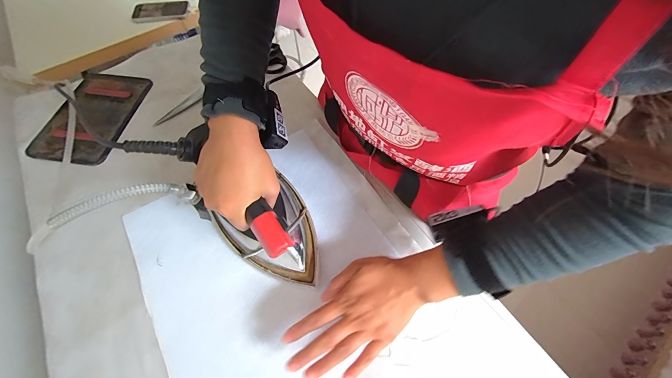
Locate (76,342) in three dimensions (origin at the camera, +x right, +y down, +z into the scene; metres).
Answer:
(-0.322, 0.190, 0.367)

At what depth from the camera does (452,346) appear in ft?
1.20

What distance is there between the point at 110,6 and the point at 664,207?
1.61 meters

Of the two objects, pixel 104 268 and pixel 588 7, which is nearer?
pixel 588 7

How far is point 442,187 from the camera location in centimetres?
38.8

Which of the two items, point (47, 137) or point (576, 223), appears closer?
point (576, 223)

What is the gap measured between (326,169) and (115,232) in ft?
1.10

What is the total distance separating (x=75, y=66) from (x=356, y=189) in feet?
2.76

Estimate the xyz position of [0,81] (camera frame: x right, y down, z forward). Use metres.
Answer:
(-0.923, -0.297, 0.813)

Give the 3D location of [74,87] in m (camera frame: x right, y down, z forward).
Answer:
(-0.540, -0.210, 0.610)

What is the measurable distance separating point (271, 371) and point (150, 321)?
0.573ft

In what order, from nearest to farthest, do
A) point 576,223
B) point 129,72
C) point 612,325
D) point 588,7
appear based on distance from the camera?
point 588,7 < point 576,223 < point 129,72 < point 612,325

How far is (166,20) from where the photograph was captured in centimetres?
83.7

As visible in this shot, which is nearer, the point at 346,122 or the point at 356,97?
the point at 356,97

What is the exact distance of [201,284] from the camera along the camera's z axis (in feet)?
1.34

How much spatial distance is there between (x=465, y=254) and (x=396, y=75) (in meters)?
0.20

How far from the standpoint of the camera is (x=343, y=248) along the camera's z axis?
16.52 inches

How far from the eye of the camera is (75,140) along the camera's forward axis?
1.707ft

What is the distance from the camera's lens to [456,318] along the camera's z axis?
380 millimetres

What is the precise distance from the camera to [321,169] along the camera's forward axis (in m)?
0.49

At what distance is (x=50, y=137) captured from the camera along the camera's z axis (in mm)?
530

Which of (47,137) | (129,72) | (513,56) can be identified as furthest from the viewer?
(129,72)

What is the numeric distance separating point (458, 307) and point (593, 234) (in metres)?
0.19
